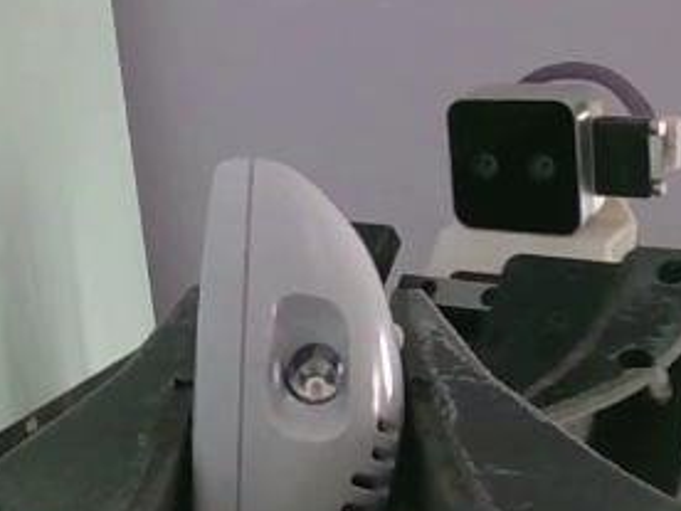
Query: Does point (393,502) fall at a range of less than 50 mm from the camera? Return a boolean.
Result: false
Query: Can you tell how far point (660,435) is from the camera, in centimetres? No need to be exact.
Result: The depth is 24 cm.
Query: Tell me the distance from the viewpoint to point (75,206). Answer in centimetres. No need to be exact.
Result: The camera is 67 cm from point (75,206).
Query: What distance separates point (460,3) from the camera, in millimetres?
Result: 821 mm, roughly.
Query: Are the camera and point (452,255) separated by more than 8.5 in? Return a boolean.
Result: true
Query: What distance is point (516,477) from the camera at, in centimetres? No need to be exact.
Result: Looks like 9 cm.
